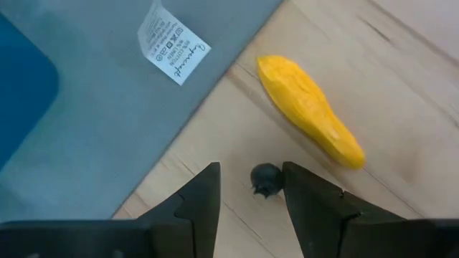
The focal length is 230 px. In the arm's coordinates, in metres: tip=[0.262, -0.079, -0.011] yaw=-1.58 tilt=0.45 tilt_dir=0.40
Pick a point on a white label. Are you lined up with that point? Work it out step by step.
White label: at (172, 43)
Going straight down, the gripper lands at: (252, 170)
Gap right in the image ≈ -0.043 m
Gap up in the image ≈ 0.065 m
Image right, in the arm's axes = (cos(yaw), sin(yaw)) = (cos(-1.58), sin(-1.58)) = (-0.009, -1.000)
Image up, in the arm's axes = (-sin(yaw), cos(yaw)) = (1.000, -0.009)
Move = gap right × image right + gap up × image up = -0.043 × (-0.009, -1.000) + 0.065 × (1.000, -0.009) = (0.065, 0.042) m
Goal = tip + move = (0.262, -0.079) + (0.065, 0.042) = (0.327, -0.037) m
Distance to move = √(0.065² + 0.042²) = 0.077 m
Lined up (within 0.02 m)? 0.077 ≥ 0.02, so no
